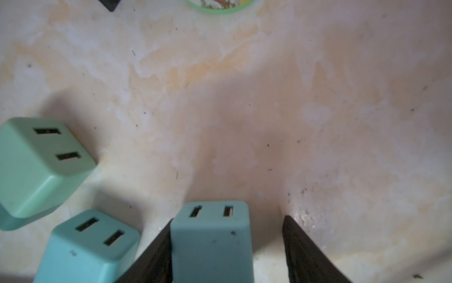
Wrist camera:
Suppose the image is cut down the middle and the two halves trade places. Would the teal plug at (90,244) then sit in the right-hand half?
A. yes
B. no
A
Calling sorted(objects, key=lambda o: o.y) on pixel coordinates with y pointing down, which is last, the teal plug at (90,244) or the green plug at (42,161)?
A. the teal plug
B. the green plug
A
